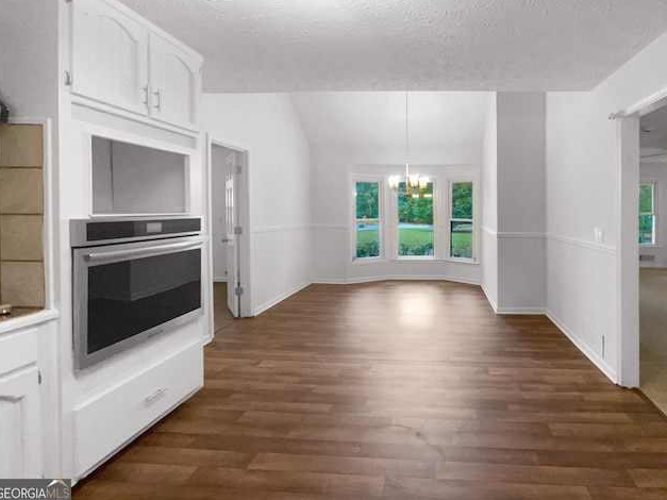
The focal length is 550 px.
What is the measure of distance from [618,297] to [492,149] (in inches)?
147

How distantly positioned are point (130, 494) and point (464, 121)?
780 centimetres

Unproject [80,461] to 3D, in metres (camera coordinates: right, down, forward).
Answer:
(-1.13, 0.94, 2.46)

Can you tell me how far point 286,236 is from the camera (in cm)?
820

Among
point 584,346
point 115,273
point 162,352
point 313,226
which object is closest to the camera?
point 115,273

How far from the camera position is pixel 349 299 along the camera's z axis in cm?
804

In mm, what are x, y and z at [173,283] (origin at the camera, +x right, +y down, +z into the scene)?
(-946, 199, 3267)

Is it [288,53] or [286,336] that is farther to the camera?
[286,336]

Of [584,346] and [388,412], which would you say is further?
[584,346]

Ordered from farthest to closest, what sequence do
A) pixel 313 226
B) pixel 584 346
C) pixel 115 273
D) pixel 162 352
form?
pixel 313 226, pixel 584 346, pixel 162 352, pixel 115 273

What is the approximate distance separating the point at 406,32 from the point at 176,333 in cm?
226

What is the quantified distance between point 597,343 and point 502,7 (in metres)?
2.94

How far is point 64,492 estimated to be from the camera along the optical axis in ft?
7.69

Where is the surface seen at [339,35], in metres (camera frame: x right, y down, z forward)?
(0.04, -1.26, 3.24)

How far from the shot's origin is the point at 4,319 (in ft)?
7.05

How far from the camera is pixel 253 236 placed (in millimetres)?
6713

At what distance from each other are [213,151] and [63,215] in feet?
27.5

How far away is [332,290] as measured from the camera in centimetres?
887

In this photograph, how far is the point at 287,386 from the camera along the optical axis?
13.2 ft

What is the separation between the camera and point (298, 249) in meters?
8.92

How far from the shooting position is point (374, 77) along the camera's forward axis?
420 centimetres

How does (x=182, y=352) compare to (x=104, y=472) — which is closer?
(x=104, y=472)

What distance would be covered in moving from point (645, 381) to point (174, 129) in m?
3.72
